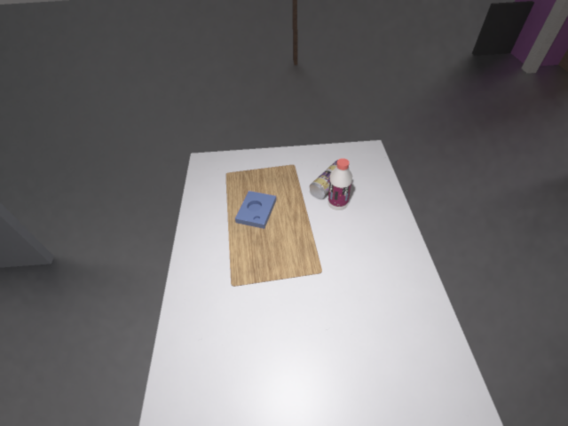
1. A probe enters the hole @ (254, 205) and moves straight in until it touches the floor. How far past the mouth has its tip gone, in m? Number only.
0.014
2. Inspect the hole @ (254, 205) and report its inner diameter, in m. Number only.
0.041
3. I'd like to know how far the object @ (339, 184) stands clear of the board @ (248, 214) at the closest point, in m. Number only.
0.144
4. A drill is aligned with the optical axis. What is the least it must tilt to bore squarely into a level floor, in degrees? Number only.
41
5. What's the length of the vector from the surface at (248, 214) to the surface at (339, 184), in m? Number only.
0.250
